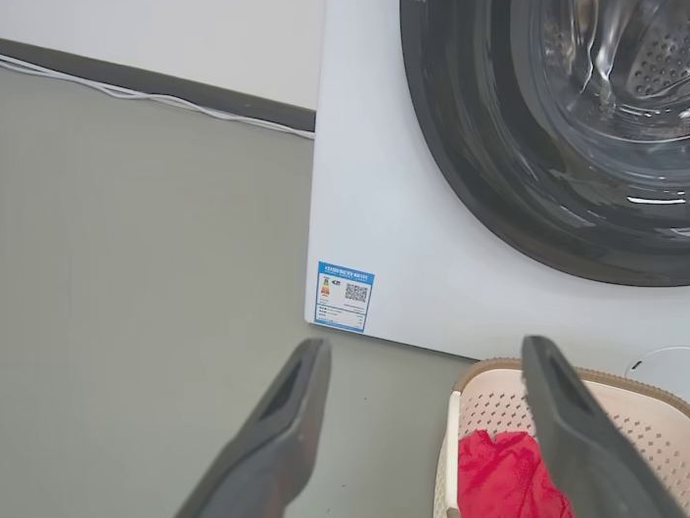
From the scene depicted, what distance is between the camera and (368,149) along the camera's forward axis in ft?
1.559

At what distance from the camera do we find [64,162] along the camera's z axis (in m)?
0.925

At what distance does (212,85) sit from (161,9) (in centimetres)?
16.6

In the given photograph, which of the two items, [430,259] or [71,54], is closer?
[430,259]

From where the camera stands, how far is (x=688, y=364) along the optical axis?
559 mm

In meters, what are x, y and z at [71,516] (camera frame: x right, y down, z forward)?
(-0.268, 0.255, 0.505)

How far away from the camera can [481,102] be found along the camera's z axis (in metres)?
0.408

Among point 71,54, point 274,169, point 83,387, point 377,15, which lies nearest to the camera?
point 377,15

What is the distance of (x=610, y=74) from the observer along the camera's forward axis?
40.6 cm

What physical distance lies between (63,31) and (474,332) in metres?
1.099

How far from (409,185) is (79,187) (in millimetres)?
634

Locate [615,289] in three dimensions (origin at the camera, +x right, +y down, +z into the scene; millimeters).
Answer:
(309, 34, 508)

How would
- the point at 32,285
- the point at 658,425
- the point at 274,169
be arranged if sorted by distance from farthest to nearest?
1. the point at 274,169
2. the point at 32,285
3. the point at 658,425

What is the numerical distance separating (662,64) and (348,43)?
0.909ft

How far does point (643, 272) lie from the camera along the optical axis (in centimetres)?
46.0

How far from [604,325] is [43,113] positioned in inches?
42.41

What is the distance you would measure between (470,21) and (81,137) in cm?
84.2

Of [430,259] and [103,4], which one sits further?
[103,4]

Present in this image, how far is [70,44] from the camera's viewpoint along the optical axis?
116.3cm

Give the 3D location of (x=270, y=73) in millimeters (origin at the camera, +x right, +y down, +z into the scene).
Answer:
(-154, -394, 1078)

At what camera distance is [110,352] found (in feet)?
2.134

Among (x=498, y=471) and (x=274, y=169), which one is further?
(x=274, y=169)

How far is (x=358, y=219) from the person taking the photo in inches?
21.13
